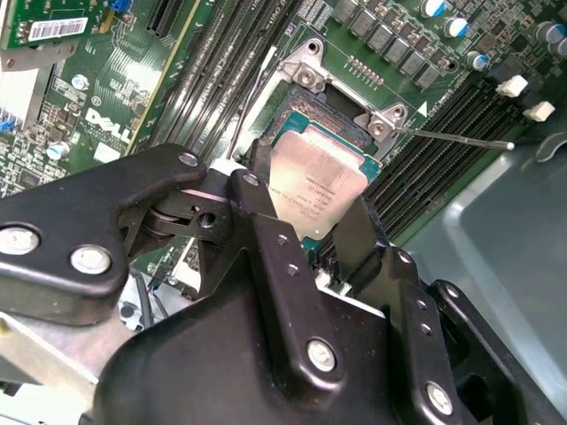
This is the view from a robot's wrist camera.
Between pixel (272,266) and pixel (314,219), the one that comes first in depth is pixel (272,266).
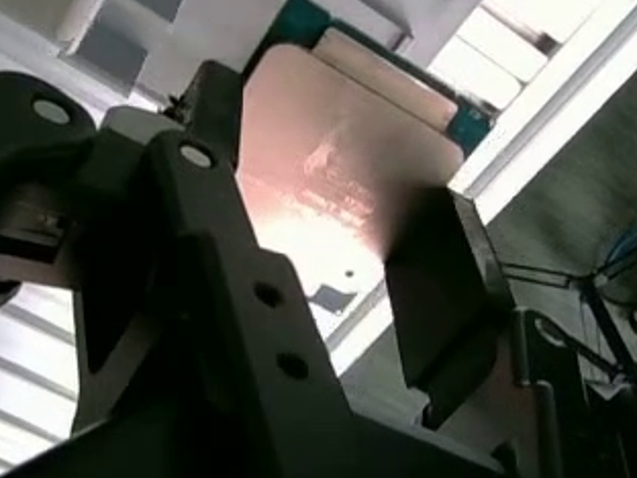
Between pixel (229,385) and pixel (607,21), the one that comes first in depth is pixel (229,385).
